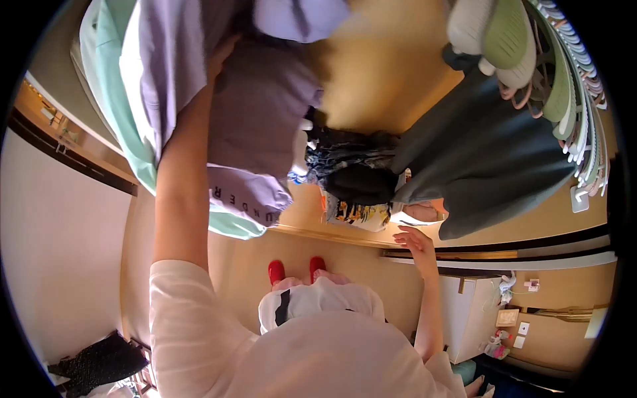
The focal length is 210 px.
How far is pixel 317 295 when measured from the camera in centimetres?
47.1

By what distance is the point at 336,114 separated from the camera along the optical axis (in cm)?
85.6

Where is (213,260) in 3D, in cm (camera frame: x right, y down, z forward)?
(-62.6, 36.3, 118.4)

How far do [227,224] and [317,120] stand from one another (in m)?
0.652

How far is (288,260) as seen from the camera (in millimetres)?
1430

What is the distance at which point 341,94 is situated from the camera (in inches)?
29.39

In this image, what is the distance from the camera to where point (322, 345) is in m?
0.234

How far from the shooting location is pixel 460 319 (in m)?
0.845

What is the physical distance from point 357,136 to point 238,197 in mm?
760

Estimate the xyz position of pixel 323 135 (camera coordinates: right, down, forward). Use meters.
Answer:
(0.059, -0.317, 0.905)

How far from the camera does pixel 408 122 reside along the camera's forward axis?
77.3 cm

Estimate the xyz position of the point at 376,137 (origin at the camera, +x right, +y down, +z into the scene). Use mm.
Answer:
(321, -323, 917)

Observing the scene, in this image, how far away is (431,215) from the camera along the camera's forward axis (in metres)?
0.805

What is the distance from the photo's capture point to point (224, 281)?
3.811 ft
